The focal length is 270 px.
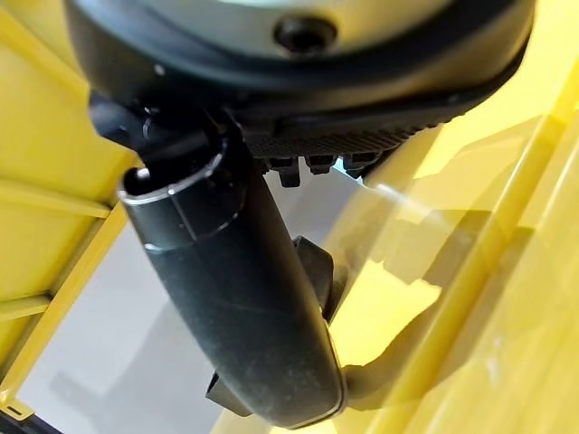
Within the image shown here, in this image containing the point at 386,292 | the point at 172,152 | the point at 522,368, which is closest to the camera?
the point at 172,152

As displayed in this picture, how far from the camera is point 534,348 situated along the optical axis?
76mm

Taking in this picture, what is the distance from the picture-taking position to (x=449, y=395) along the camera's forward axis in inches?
3.23

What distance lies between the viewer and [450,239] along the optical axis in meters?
0.11

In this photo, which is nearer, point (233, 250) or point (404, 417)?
point (233, 250)

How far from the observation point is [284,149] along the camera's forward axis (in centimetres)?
6.6

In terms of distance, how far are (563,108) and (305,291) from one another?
11.5cm

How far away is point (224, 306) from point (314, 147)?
0.146 feet

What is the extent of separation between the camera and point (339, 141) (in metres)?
0.06

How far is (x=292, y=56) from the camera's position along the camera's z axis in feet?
0.15

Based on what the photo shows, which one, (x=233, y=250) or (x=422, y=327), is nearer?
(x=233, y=250)

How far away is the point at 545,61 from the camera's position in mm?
120

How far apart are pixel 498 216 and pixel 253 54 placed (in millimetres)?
96

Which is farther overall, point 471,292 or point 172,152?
point 471,292

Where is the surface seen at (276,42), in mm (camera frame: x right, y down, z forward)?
(-2, -30, 45)

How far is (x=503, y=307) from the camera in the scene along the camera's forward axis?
3.26 inches

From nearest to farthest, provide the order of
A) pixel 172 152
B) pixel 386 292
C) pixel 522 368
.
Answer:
pixel 172 152
pixel 522 368
pixel 386 292

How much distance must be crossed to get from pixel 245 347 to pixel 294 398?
0.03 metres

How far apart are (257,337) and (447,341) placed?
0.06 m

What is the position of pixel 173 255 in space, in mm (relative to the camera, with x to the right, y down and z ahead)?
(-26, 6, 61)

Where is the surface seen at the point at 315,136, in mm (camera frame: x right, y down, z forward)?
(6, -20, 60)

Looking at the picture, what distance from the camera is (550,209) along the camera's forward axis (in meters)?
0.09

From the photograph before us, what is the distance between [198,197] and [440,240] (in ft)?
0.35
